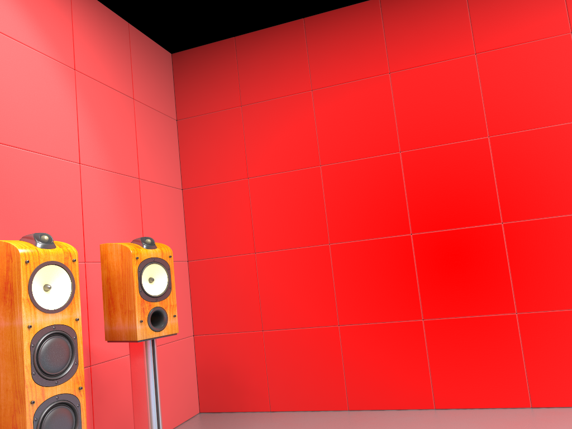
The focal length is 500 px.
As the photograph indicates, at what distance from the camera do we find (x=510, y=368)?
270 cm

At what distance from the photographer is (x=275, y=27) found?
3.32 m

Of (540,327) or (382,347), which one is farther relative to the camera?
(382,347)

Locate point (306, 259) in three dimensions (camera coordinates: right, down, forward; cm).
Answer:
(13, 28, 312)

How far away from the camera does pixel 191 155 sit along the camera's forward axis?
3.45 metres

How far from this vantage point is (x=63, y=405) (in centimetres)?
152

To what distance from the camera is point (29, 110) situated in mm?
2241

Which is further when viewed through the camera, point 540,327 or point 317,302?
point 317,302

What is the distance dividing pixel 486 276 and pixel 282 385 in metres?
1.39

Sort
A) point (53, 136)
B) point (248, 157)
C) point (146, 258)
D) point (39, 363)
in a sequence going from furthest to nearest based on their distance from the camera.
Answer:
point (248, 157)
point (53, 136)
point (146, 258)
point (39, 363)

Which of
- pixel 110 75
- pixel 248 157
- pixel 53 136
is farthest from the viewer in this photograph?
pixel 248 157

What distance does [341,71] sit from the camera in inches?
124

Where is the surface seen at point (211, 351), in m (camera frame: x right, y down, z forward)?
(-0.49, 0.91, 3.27)

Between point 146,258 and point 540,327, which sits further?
point 540,327

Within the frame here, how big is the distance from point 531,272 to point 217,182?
1999 mm

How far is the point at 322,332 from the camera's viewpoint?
305 centimetres

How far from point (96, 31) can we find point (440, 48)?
199 cm

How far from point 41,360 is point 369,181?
6.85 feet

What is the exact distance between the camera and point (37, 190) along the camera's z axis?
2.22 m

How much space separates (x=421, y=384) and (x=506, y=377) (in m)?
0.46

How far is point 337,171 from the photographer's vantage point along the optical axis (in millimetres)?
3101

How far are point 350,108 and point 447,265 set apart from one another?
1.12 meters

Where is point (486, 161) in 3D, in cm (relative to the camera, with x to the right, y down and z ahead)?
(114, -30, 283)
